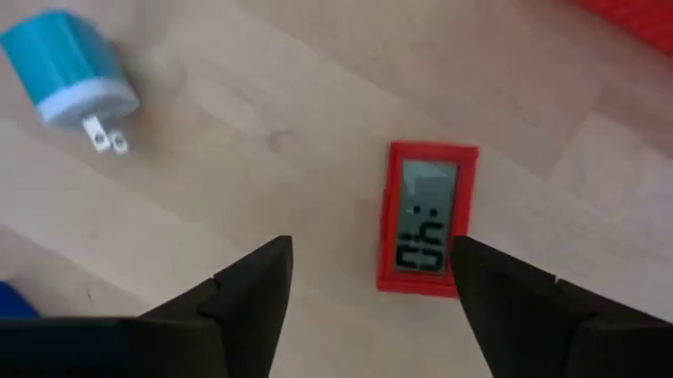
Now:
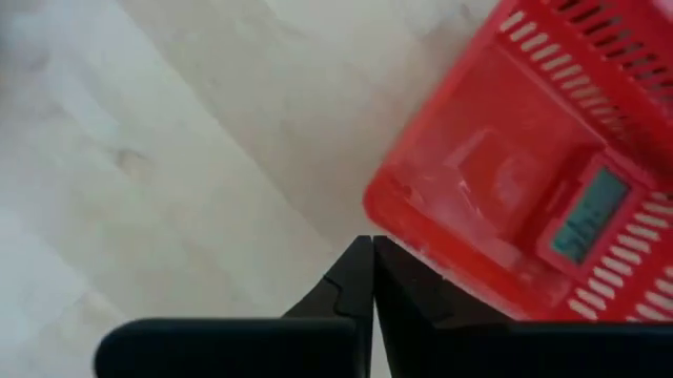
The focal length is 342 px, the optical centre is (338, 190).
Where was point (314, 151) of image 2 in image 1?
[442, 47]
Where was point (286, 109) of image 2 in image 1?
[398, 15]
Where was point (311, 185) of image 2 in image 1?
[451, 83]
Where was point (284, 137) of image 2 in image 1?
[406, 44]
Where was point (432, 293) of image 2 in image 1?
on the gripper
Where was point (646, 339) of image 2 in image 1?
on the gripper
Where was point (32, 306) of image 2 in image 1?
hidden
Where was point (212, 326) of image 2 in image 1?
on the gripper
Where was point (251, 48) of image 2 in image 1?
out of view
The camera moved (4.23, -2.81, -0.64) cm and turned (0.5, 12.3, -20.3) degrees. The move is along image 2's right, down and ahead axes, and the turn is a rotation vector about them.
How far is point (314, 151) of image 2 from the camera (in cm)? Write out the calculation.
Match in image 1: (442, 47)
Lens distortion: small
With the camera's turn undone = (442, 47) rotated by (-0.5, -12.3, 20.3) degrees = (406, 88)
Disparity in x = 406 − 314 = 92 px
Pixels from centre = 406 − 338 = 68 px
Depth = (focal length × move right − pixels from centre × move ahead) ÷ disparity = (342 × 4.23 − 68 × (-0.64)) ÷ 92 = (1446.66 − (-43.52)) ÷ 92 = 1490.18 ÷ 92 = 16.2 cm
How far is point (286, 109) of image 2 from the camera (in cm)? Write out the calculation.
Match in image 1: (398, 15)
Lens distortion: small
With the camera's turn undone = (398, 15) rotated by (-0.5, -12.3, 20.3) degrees = (380, 42)
Disparity in x = 380 − 286 = 94 px
Pixels from centre = 380 − 338 = 42 px
Depth = (focal length × move right − pixels from centre × move ahead) ÷ disparity = (342 × 4.23 − 42 × (-0.64)) ÷ 94 = (1446.66 − (-26.88)) ÷ 94 = 1473.54 ÷ 94 = 15.7 cm
